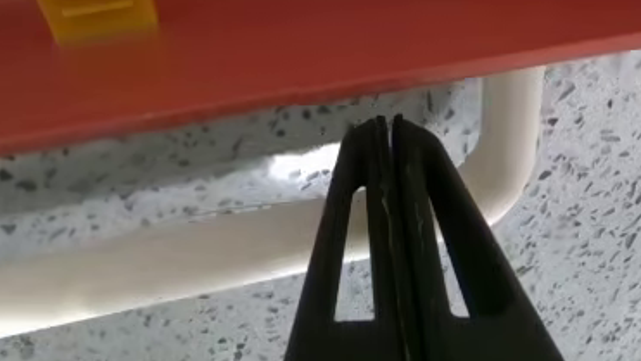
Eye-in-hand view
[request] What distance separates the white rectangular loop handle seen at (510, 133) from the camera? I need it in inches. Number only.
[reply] 5.2
